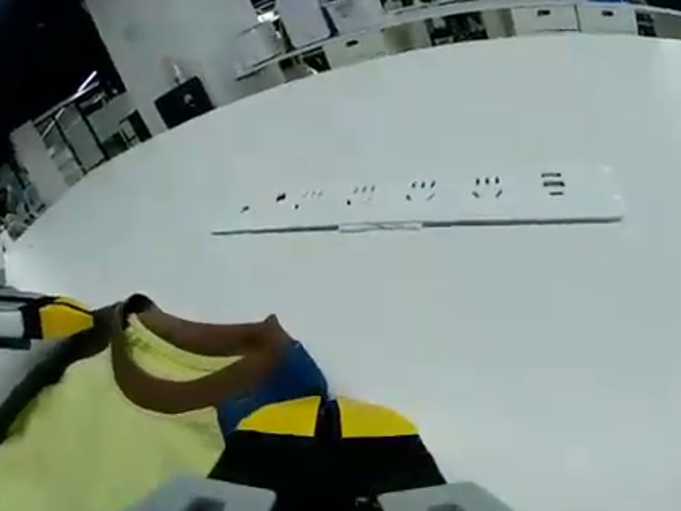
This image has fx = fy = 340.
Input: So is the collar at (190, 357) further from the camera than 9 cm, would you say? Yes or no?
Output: yes
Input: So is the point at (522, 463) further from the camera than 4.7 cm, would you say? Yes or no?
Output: yes
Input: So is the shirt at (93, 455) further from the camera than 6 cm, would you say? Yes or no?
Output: yes
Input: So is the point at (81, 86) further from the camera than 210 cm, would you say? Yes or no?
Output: yes
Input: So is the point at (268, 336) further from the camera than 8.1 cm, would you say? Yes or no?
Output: yes
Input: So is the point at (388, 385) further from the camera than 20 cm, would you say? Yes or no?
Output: no
